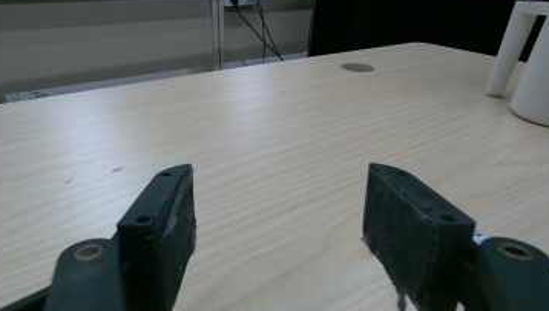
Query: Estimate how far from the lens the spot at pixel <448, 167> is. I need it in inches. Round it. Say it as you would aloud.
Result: ten inches
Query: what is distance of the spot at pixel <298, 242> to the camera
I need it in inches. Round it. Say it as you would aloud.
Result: seven inches
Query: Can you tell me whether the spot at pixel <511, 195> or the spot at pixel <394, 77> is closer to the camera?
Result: the spot at pixel <511, 195>
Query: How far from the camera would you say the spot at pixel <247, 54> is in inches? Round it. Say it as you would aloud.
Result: sixty-eight inches
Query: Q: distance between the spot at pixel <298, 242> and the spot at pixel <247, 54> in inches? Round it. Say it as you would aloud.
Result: sixty-five inches
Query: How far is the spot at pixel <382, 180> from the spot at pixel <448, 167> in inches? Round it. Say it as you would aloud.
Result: eight inches
